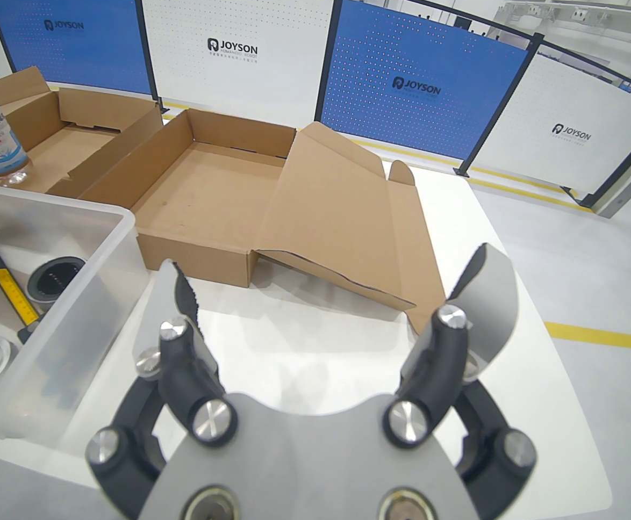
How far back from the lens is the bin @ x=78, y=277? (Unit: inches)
7.4 in.
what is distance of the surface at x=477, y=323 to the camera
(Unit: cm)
8.4 cm.
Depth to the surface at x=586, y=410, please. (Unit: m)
1.088 m.
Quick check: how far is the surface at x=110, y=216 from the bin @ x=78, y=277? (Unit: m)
0.078 m.
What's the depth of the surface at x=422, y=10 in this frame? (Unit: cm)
171.3 cm.
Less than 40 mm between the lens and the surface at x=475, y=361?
No.
